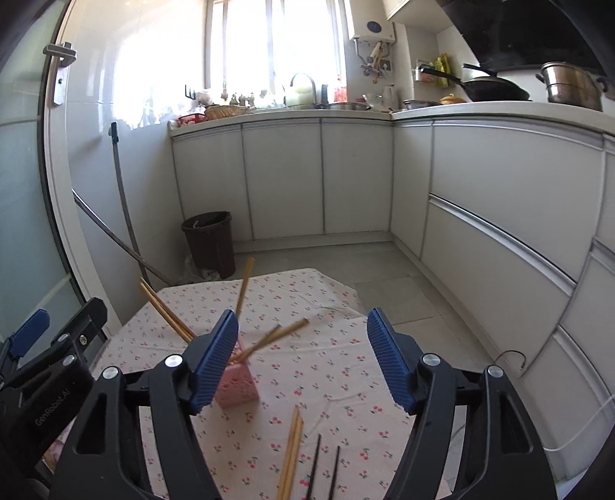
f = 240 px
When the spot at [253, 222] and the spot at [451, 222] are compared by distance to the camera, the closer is the spot at [451, 222].
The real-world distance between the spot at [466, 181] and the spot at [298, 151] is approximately 814 mm.
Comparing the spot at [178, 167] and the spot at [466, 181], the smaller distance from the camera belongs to the spot at [466, 181].
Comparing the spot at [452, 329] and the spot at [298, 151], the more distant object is the spot at [298, 151].
